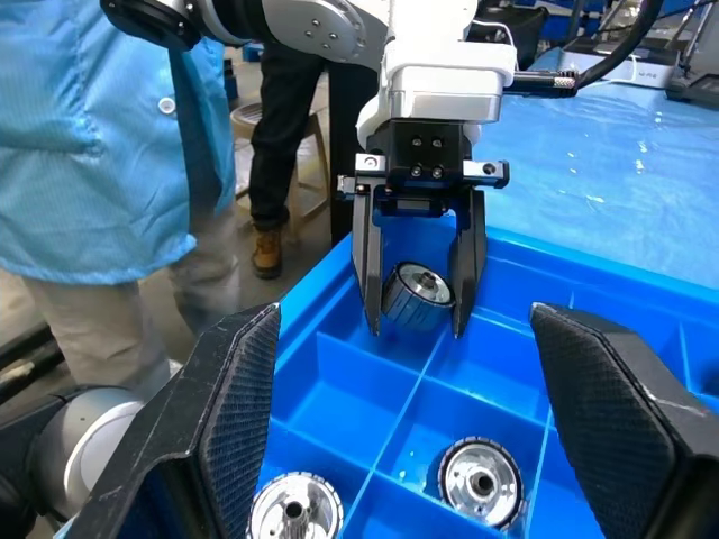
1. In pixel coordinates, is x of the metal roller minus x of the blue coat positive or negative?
Positive.
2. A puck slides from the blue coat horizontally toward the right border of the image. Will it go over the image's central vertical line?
Yes.
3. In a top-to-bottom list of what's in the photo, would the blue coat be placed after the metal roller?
No.
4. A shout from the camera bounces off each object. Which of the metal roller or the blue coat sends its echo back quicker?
The metal roller.
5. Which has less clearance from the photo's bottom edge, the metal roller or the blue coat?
The metal roller.
